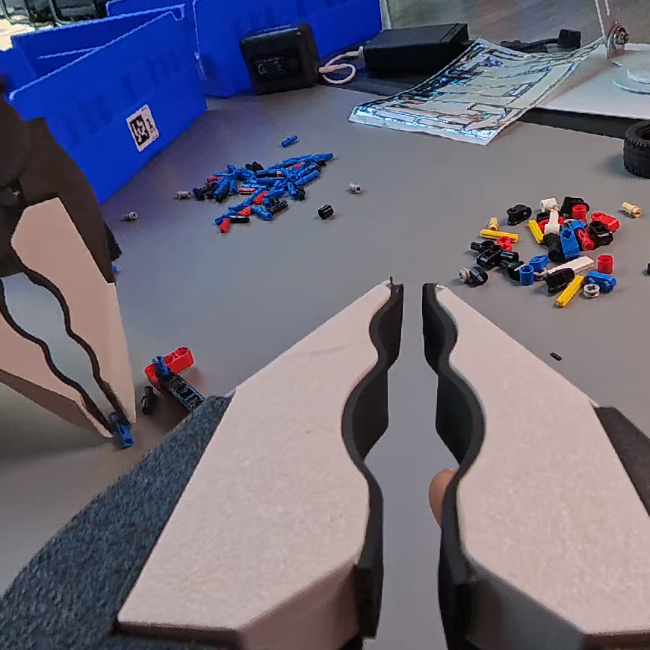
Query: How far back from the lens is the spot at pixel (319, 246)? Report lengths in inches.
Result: Around 15.3 in.
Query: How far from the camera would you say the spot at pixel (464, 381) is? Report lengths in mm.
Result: Around 98 mm.
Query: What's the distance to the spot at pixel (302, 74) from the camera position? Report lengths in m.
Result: Around 0.680 m.
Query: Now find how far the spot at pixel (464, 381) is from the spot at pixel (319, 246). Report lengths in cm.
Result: Around 29.7 cm.
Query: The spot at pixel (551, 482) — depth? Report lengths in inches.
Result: Around 3.0 in.
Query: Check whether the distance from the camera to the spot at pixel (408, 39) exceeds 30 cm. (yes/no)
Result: Yes.
